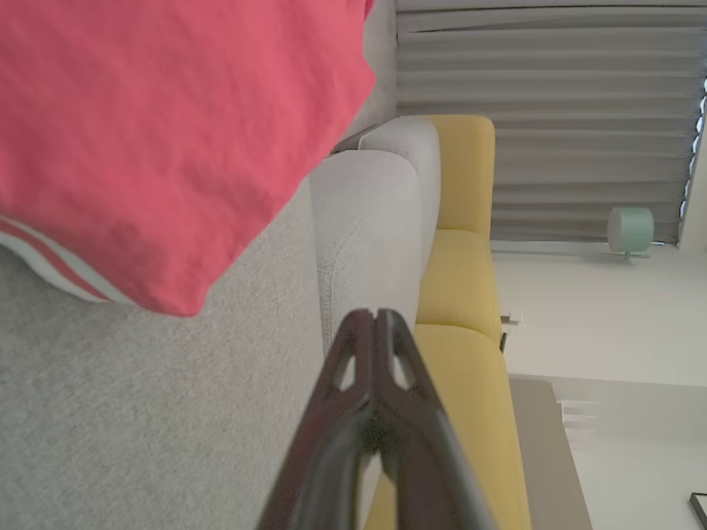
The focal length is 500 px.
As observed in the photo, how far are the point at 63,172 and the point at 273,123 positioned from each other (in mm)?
64

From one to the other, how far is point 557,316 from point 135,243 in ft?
8.554

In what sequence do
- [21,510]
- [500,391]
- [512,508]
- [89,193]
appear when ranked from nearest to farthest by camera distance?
[89,193] → [21,510] → [512,508] → [500,391]

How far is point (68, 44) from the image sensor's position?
0.302 ft

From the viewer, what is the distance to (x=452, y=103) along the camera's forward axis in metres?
3.470

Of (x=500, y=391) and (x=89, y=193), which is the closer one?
(x=89, y=193)

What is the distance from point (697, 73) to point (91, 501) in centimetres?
397.5

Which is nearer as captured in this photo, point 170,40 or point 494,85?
point 170,40

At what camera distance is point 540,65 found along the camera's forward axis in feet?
10.806

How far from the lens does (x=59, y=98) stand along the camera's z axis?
0.307 feet

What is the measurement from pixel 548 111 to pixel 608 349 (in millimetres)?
1870

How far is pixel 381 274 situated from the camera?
2.808 ft

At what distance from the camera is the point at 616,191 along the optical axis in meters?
3.466

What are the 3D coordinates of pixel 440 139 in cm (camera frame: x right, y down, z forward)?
(48.6, -70.0, 281.7)

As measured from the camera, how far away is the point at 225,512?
235mm

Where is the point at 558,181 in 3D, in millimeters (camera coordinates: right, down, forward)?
(1445, -589, 3511)

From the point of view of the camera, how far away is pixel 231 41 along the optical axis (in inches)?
5.01

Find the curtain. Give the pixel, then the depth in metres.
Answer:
(555, 46), 3.240 metres
